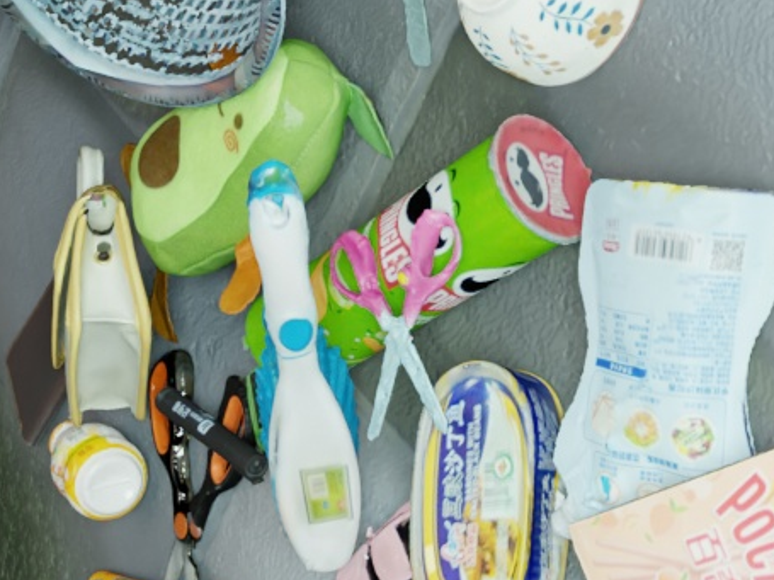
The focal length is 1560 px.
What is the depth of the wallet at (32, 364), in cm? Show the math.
Opposite edges: (54, 284), (28, 444)
Actual size across the line of sight ≈ 13.2 cm
Apparent size = √((54 - 28)² + (444 - 284)²) = 162 px
Distance = focal length × actual size / apparent size = 1560 × 13.2 / 162 = 127.1 cm
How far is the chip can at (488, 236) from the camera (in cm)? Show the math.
Opposite edges: (243, 337), (589, 170)
Actual size across the line of sight ≈ 21.8 cm
Apparent size = √((589 - 243)² + (337 - 170)²) = 384 px
Distance = focal length × actual size / apparent size = 1560 × 21.8 / 384 = 88.6 cm
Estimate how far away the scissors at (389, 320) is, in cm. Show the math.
Opposite edges: (427, 210), (445, 432)
Actual size across the line of sight ≈ 11.9 cm
Apparent size = √((445 - 427)² + (432 - 210)²) = 223 px
Distance = focal length × actual size / apparent size = 1560 × 11.9 / 223 = 83.2 cm
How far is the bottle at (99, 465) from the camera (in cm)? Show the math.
Opposite edges: (98, 422), (98, 521)
Actual size across the line of sight ≈ 7.4 cm
Apparent size = 521 - 422 = 99 px
Distance = focal length × actual size / apparent size = 1560 × 7.4 / 99 = 116.6 cm
